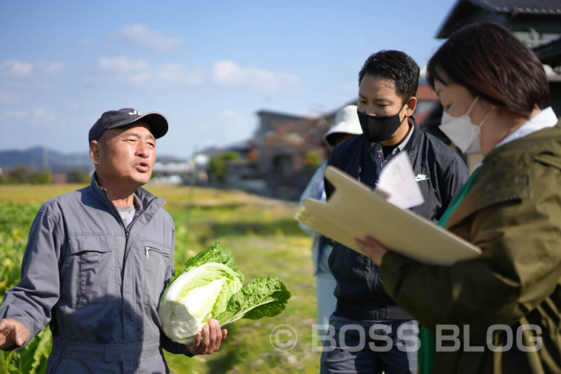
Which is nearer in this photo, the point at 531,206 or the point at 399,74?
the point at 531,206

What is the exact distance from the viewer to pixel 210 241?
14.5 m

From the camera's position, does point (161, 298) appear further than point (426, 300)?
Yes

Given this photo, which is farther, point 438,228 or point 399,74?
point 399,74

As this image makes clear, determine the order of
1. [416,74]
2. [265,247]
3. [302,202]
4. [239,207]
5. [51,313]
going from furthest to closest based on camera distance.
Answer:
[239,207]
[265,247]
[416,74]
[51,313]
[302,202]

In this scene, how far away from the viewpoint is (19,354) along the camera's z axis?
368cm

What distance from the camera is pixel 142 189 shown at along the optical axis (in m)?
2.75

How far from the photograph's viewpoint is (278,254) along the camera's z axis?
11688mm

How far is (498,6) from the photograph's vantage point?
1109 cm

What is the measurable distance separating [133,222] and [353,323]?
1.40 meters

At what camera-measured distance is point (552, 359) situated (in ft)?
4.87

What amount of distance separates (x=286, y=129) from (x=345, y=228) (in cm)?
5257

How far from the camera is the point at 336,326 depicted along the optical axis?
279 cm

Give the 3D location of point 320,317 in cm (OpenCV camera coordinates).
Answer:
(38, 125, 438)

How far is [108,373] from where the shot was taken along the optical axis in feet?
7.47

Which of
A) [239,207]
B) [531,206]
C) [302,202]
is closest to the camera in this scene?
[531,206]

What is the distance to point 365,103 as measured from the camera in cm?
281

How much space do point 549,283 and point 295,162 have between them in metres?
39.7

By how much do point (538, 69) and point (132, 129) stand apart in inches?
78.4

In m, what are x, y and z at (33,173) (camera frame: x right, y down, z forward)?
(-6.27, -0.33, 11.57)

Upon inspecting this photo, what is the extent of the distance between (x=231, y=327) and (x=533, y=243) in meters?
5.63

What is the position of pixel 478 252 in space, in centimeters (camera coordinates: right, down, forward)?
(62, 20, 143)

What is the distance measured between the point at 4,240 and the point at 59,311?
5.11m
